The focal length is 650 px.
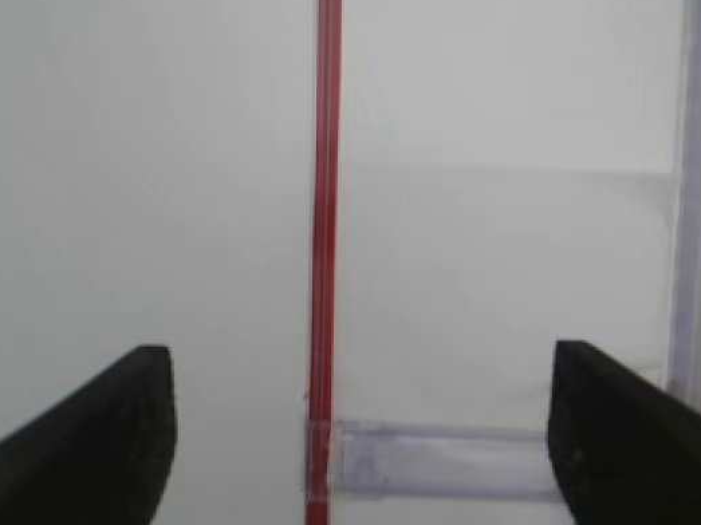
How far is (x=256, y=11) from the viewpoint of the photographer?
0.952ft

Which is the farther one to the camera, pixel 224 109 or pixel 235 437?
pixel 235 437

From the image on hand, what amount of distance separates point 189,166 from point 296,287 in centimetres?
7.4

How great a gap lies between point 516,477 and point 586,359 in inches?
9.11

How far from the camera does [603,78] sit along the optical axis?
28.8cm

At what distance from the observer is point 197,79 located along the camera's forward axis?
296 millimetres

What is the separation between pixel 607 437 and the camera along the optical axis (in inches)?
3.81

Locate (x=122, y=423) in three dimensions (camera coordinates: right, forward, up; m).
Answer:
(-0.034, 0.099, -0.024)

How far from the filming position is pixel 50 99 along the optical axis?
0.984ft

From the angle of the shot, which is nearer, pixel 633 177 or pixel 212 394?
pixel 633 177

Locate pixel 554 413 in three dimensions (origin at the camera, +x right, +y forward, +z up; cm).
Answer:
(3.6, 11.7, -2.7)

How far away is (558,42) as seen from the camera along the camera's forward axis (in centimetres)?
28.7

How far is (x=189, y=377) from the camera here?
0.317m

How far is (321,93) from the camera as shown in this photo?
29.4 centimetres

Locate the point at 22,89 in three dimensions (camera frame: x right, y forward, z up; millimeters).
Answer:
(-149, 300, 79)

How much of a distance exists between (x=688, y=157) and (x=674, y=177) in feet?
0.034

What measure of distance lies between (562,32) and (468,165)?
0.070 meters

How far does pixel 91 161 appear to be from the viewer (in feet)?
0.995

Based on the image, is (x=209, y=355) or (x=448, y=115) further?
(x=209, y=355)

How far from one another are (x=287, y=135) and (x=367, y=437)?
0.484 ft

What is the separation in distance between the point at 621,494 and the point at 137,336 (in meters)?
0.262
